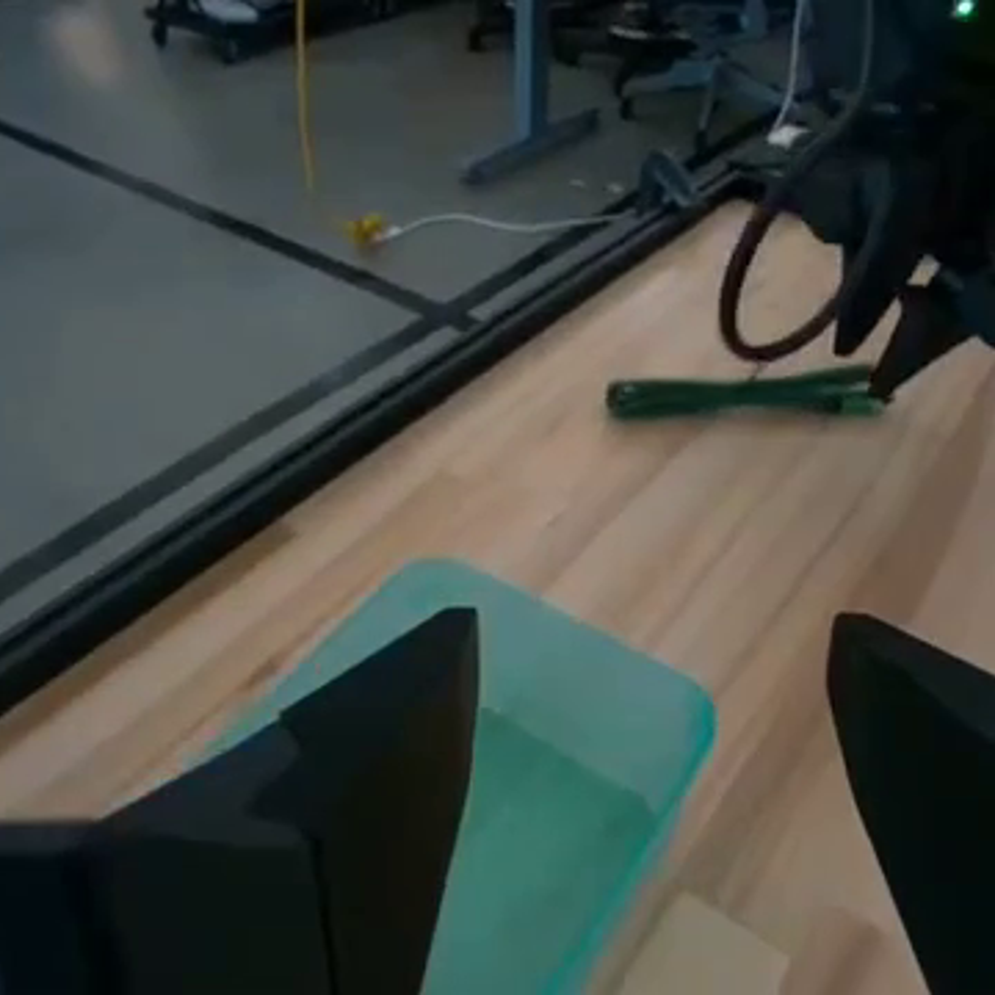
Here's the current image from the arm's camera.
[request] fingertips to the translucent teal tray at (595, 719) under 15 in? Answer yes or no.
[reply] yes
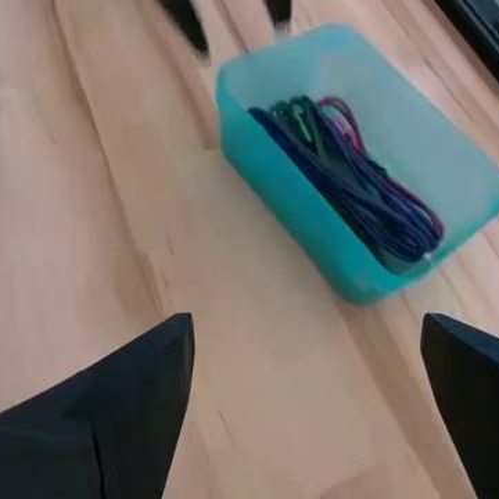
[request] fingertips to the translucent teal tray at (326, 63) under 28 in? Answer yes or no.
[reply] yes
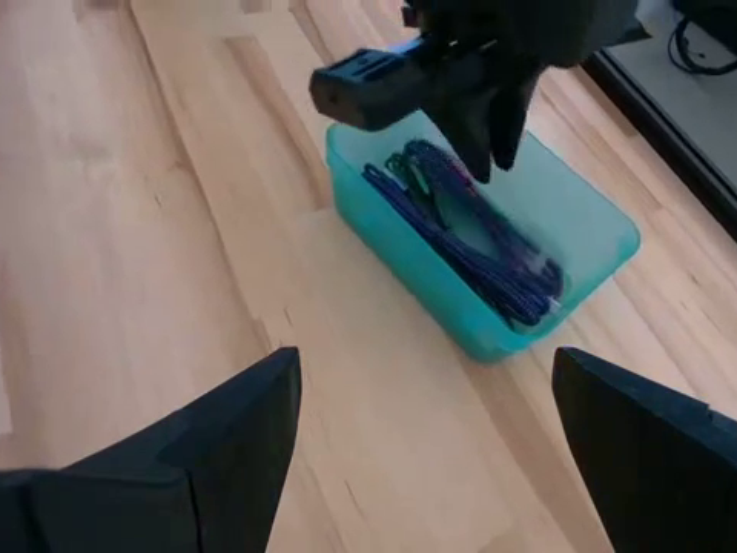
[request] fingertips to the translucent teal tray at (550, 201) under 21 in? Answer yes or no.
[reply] yes
